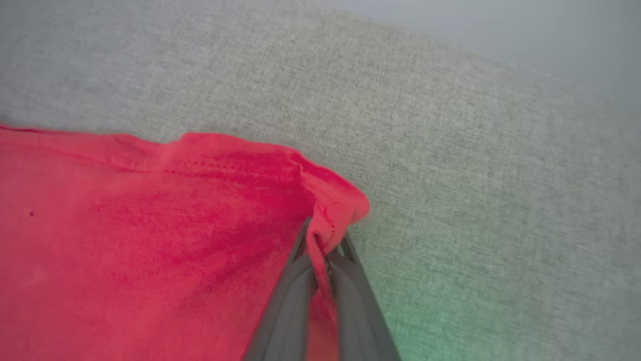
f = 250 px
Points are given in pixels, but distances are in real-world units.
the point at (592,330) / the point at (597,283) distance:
23 millimetres
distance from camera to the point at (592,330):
111 millimetres
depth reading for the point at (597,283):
110 millimetres
